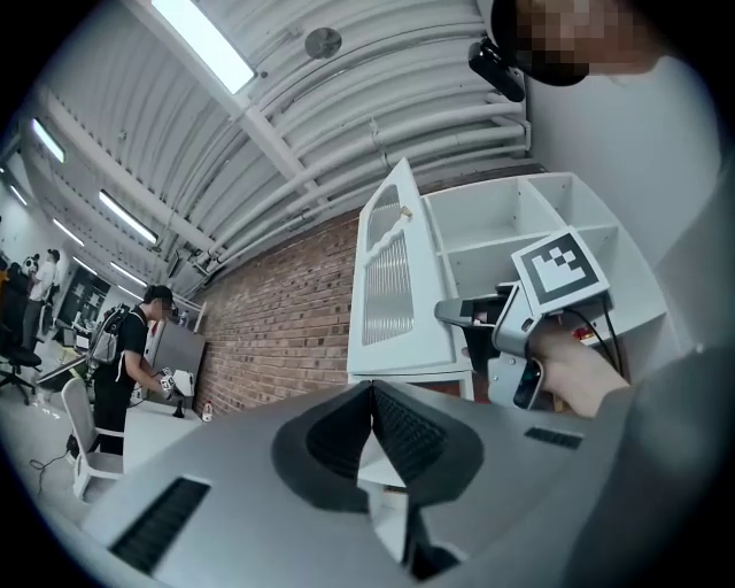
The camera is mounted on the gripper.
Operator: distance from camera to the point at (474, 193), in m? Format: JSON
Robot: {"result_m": 0.585}
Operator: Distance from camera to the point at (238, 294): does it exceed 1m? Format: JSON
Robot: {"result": true}
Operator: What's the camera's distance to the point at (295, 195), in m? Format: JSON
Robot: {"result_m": 1.321}
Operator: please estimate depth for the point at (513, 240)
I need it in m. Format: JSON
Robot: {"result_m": 0.405}
